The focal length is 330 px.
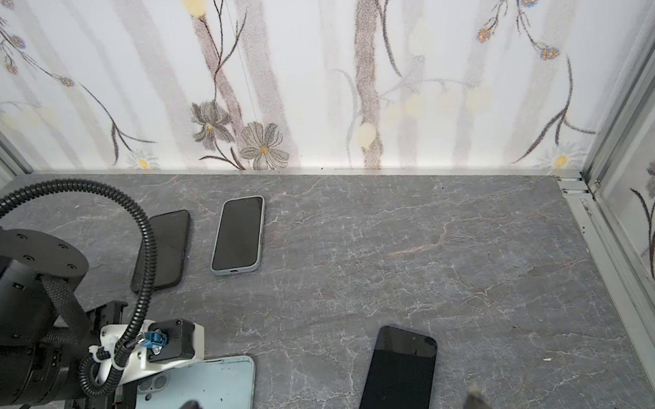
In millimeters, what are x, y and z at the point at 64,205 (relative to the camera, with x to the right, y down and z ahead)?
(-519, 3, 665)

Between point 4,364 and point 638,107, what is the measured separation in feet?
2.489

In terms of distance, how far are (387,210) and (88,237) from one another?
0.524m

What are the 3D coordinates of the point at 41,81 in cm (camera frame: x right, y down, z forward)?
(-54.5, -21.7, 65.9)

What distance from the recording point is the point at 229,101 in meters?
0.629

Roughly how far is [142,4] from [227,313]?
0.470 metres

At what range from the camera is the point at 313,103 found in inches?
23.92

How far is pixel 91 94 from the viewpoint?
66.2 cm

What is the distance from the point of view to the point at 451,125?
0.593 metres

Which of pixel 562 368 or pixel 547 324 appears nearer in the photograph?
pixel 562 368

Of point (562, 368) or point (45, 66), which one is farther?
point (45, 66)

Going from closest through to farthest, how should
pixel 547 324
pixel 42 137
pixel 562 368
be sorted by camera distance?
pixel 562 368
pixel 547 324
pixel 42 137

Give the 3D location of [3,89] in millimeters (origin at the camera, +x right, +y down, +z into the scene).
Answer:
(-636, -208, 680)

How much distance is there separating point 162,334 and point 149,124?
0.517 metres

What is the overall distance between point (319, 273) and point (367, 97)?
29.6cm

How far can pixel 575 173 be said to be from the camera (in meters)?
0.595

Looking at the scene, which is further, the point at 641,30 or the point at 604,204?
the point at 604,204

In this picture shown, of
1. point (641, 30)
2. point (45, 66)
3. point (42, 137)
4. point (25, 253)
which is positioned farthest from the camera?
point (42, 137)

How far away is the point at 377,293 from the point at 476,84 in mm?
351

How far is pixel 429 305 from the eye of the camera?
0.425m

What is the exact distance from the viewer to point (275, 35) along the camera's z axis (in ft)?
1.804

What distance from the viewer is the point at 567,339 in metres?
0.375

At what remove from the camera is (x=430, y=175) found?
0.600 metres
